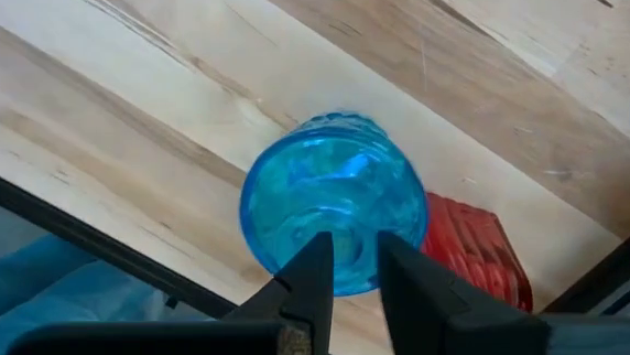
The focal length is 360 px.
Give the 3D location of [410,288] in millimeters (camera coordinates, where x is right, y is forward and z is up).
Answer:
(20, 75, -24)

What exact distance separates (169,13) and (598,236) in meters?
0.271

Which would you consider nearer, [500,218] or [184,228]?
[500,218]

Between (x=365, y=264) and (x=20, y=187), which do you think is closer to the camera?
(x=365, y=264)

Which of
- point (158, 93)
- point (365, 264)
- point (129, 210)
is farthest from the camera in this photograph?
point (129, 210)

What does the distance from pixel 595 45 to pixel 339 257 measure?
0.163 meters

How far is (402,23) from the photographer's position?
0.575ft

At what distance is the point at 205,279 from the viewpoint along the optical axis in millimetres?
250

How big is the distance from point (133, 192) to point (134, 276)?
66 mm

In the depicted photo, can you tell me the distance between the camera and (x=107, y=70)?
0.201 meters

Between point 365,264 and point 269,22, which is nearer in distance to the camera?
point 365,264

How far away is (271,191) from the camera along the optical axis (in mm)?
122

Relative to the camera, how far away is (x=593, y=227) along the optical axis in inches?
7.98

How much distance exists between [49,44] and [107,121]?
0.159 ft

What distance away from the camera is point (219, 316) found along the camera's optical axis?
0.259 metres

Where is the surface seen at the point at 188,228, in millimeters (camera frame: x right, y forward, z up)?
(-83, 235, -34)

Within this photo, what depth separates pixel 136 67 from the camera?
199 millimetres

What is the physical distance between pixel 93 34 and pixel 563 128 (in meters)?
0.255

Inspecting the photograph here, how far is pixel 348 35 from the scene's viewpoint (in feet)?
0.591

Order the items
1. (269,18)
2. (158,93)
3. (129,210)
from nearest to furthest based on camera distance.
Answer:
1. (269,18)
2. (158,93)
3. (129,210)

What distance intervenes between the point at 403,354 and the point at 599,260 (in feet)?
0.656

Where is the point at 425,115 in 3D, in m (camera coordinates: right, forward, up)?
(0.059, 0.191, 0.033)

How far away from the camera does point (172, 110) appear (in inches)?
8.10
